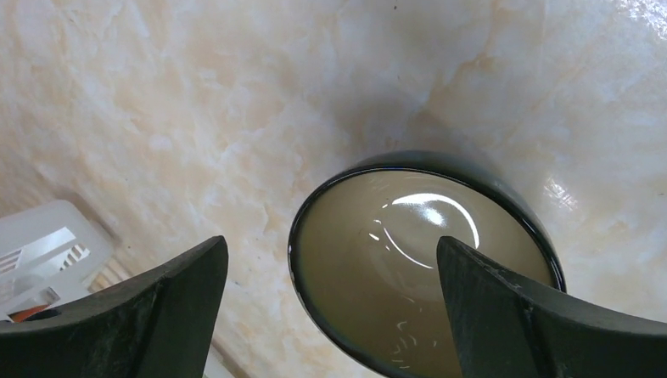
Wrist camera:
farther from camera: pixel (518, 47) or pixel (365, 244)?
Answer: pixel (365, 244)
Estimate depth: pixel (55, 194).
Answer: 38.8 centimetres
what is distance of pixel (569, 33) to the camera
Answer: 15.3 centimetres
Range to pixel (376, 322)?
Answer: 20.2 centimetres
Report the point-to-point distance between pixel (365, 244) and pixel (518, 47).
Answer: 12.4 centimetres
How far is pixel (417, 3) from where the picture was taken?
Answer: 17.3 centimetres
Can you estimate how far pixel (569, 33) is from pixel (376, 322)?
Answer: 16.7 centimetres
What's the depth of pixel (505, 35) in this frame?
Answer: 16.3 centimetres
